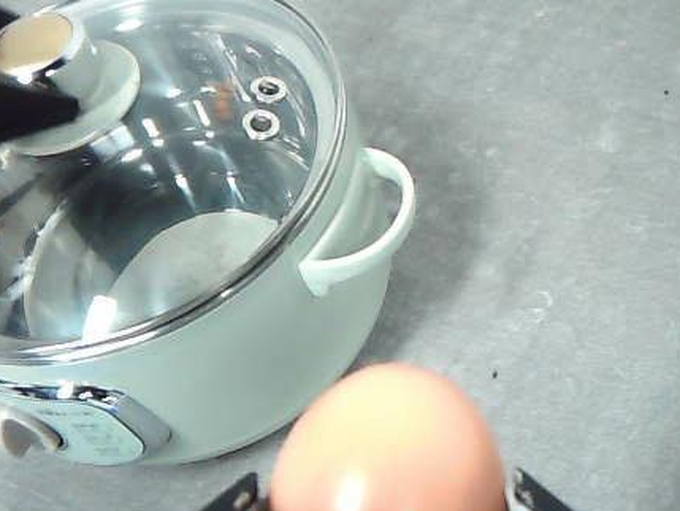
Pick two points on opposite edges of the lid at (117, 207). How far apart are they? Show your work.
Actual size ≈ 14.5 cm
Endpoints: (45, 12), (162, 327)
Size in the image = √((162 − 45)² + (327 − 12)²) = 336 px
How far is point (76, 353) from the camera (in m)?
0.286
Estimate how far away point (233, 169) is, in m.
0.441
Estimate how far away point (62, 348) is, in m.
0.285
